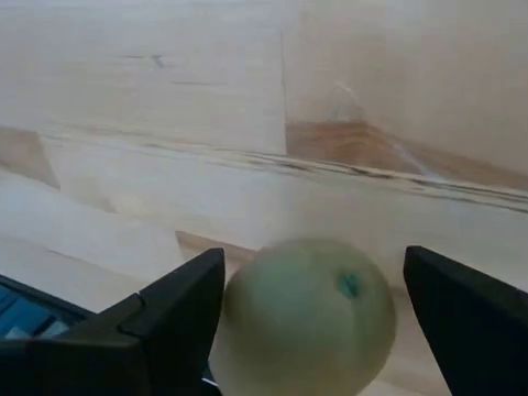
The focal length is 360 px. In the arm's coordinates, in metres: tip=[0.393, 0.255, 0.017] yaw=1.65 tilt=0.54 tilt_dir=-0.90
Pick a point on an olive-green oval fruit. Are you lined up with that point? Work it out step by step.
Olive-green oval fruit: pixel (308, 320)
Spot straight below the gripper: (322, 259)
Gap right in the image ≈ 0.004 m
Gap up in the image ≈ -0.005 m
Image right, in the arm's axes = (cos(yaw), sin(yaw)) = (cos(1.65), sin(1.65)) = (-0.079, 0.997)
Image up, in the arm's axes = (-sin(yaw), cos(yaw)) = (-0.997, -0.079)
Move = gap right * image right + gap up * image up = 0.004 * (-0.079, 0.997) + (-0.005) * (-0.997, -0.079) = (0.005, 0.004) m
Goal = tip + move = (0.393, 0.255) + (0.005, 0.004) = (0.398, 0.259) m
Distance to move = sqrt(0.005^2 + 0.004^2) = 0.006 m
Lined up (within 0.02 m)? 0.006 < 0.02, so yes
